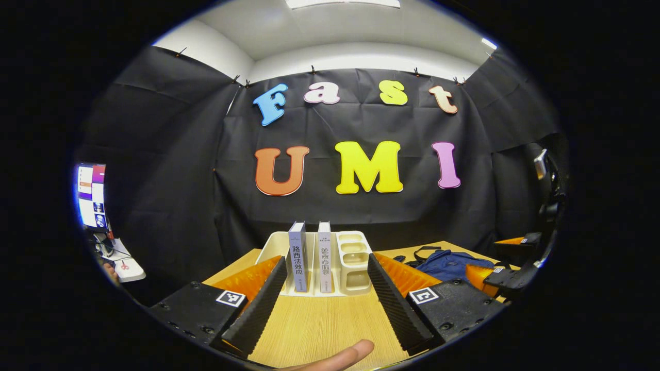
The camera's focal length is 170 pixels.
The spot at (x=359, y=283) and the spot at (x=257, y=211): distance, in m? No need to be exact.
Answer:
About 0.60 metres.
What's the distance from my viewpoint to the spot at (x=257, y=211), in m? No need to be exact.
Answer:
About 0.74 metres.
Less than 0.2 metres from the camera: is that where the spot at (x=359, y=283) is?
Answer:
No.
